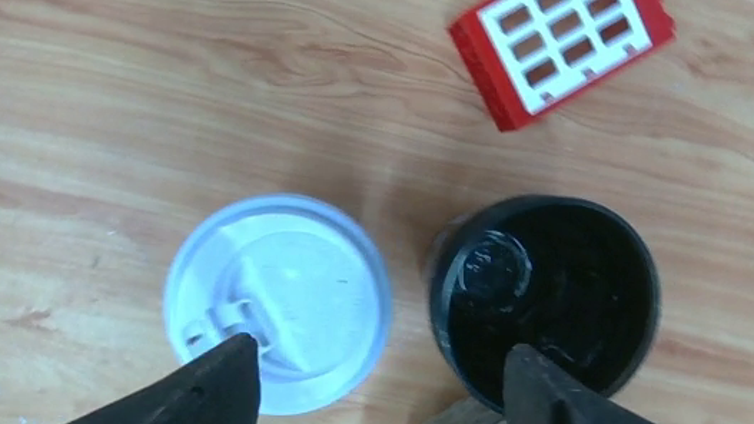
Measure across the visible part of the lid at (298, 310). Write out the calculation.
True span ≈ 8.7 cm
Edges: (187, 240), (377, 360)
Apparent span = √((377 − 187)² + (360 − 240)²) = 225 px
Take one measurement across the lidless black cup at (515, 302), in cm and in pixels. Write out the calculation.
True span ≈ 9.0 cm
Edges: (431, 316), (657, 281)
Apparent span = √((657 − 431)² + (316 − 281)²) = 229 px
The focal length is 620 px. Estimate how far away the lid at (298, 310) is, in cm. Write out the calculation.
Distance = focal length × true span ÷ apparent span = 620 × 8.7 ÷ 225 = 24.0 cm
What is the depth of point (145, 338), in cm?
33.3
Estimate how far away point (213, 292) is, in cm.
23.2
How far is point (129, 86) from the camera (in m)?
0.311
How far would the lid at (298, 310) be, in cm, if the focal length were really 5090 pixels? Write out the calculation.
Distance = focal length × true span ÷ apparent span = 5090 × 8.7 ÷ 225 = 196.8 cm
